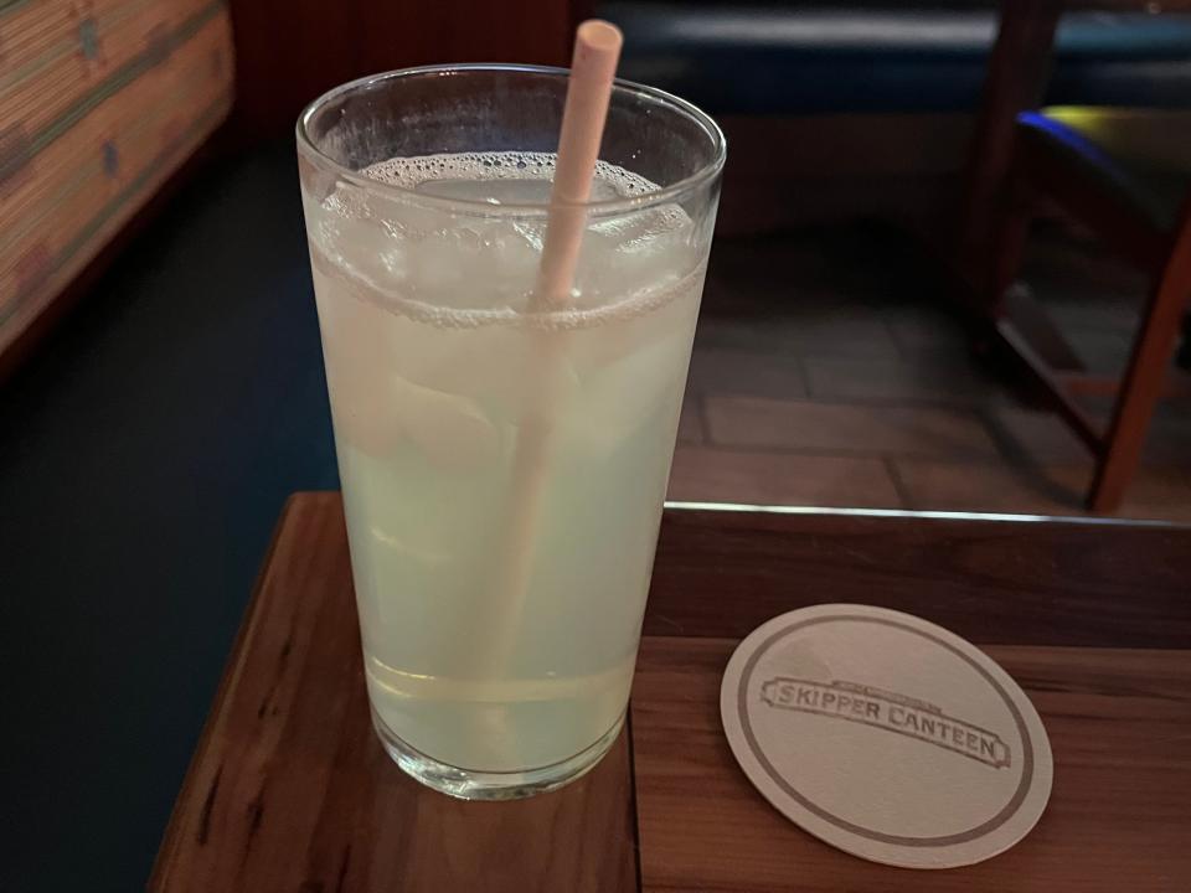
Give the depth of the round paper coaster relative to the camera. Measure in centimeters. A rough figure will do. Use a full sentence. The round paper coaster appears at a camera distance of 46 centimeters.
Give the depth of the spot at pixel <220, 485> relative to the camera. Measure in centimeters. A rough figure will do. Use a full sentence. The spot at pixel <220, 485> appears at a camera distance of 62 centimeters.
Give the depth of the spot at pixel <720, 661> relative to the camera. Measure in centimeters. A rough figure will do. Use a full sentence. The spot at pixel <720, 661> appears at a camera distance of 48 centimeters.
